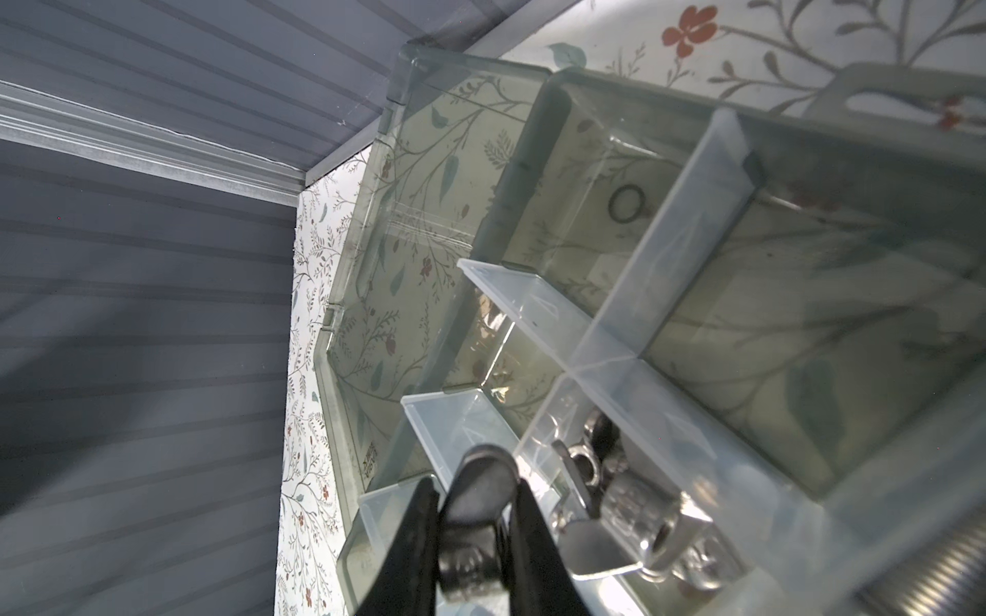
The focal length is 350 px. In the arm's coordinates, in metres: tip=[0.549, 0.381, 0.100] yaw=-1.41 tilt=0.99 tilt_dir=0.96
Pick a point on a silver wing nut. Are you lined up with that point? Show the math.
Silver wing nut: at (483, 480)
Spot straight below the gripper: (565, 462)
Gap right in the picture ≈ 0.012 m (as if seen from straight overhead; perspective puts the point's pixel left of the landing spot)
Gap up in the picture ≈ 0.008 m (as if seen from straight overhead; perspective puts the point's pixel below the landing spot)
Picture right, in the arm's axes = (cos(yaw), sin(yaw)) = (cos(-1.41), sin(-1.41)) = (0.160, -0.987)
Picture up, in the arm's axes = (-sin(yaw), cos(yaw)) = (0.987, 0.160)
Move = gap right · picture right + gap up · picture up = 0.012 · (0.160, -0.987) + 0.008 · (0.987, 0.160) = (0.010, -0.011) m
New position = tip + move = (0.549, 0.381) + (0.010, -0.011) = (0.559, 0.370) m
Distance to move = √(0.010² + (-0.011)²) = 0.015 m
Lined up (within 0.02 m)? 0.015 < 0.02, so yes
